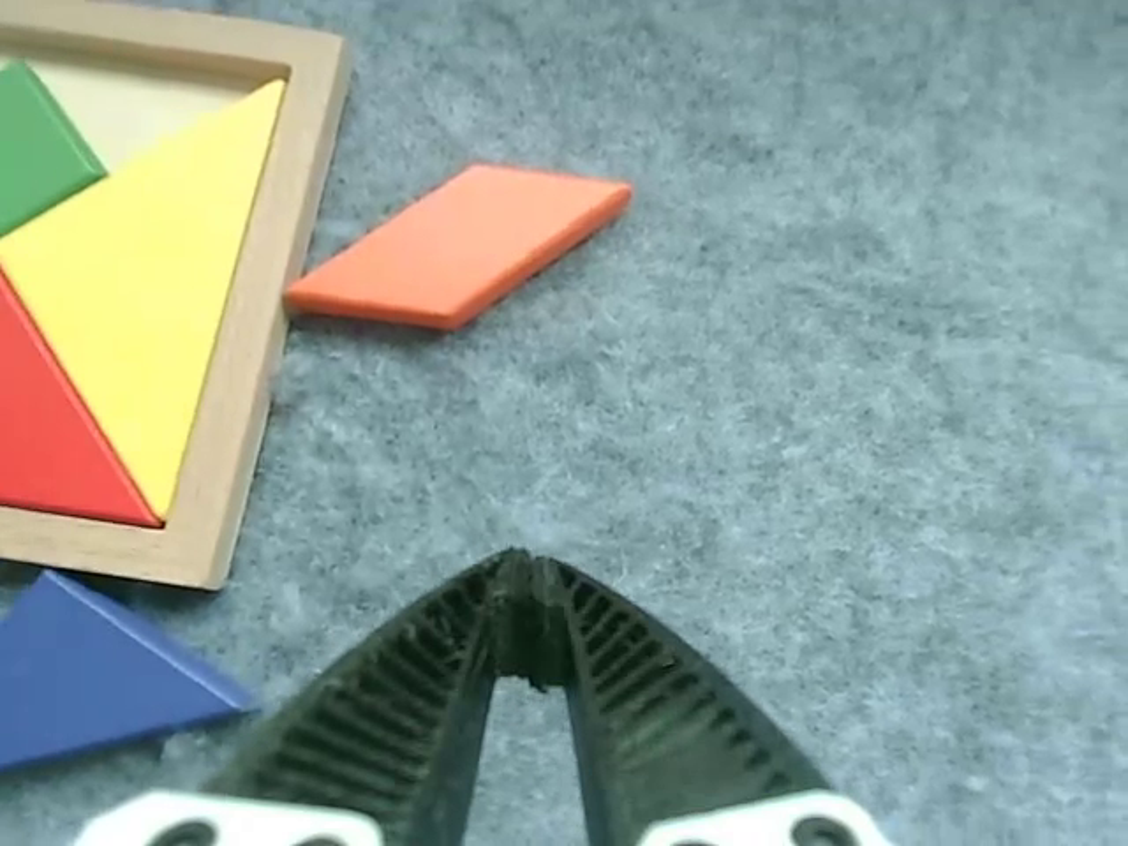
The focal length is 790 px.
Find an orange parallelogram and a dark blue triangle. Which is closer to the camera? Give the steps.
Orange parallelogram: at (459, 242), depth: about 16.5 cm
Dark blue triangle: at (89, 668), depth: about 14.3 cm
Comparison: 14.3 < 16.5
Answer: dark blue triangle
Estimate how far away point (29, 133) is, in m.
0.17
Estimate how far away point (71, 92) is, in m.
0.18
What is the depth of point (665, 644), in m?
0.11
